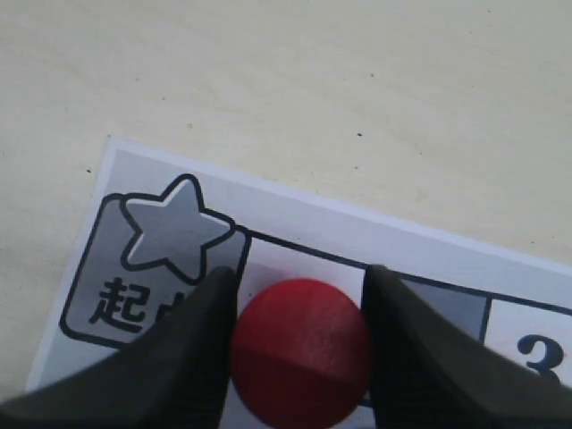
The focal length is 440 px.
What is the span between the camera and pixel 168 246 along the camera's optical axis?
6.09 inches

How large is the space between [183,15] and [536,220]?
158 mm

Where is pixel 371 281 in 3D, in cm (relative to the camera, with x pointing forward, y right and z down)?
(10.8, 2.1, 2.0)

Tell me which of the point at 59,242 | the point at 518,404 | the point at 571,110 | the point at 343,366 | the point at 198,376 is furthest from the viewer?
the point at 571,110

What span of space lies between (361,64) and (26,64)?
12.4 cm

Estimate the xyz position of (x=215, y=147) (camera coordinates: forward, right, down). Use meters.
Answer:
(0.162, -0.026, -0.018)

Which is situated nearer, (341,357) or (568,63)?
(341,357)

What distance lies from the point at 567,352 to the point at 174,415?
6.43 inches

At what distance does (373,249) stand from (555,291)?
73 millimetres

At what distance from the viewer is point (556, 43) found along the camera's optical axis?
0.189 m

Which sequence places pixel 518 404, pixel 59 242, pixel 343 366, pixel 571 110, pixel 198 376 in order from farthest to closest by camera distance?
pixel 571 110
pixel 59 242
pixel 343 366
pixel 198 376
pixel 518 404

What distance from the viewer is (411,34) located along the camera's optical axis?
18.0cm

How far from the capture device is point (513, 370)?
0.224 feet

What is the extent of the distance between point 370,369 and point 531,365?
99 millimetres

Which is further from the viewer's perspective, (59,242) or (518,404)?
(59,242)

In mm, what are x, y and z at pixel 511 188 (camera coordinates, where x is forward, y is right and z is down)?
(175, 89, -4)

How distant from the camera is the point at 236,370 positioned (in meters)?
0.101

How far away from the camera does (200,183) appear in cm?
16.0

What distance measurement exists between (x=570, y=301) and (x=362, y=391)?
0.116 metres

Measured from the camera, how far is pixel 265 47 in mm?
171

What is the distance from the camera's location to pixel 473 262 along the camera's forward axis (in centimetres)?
16.8

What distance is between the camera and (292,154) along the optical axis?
0.166m
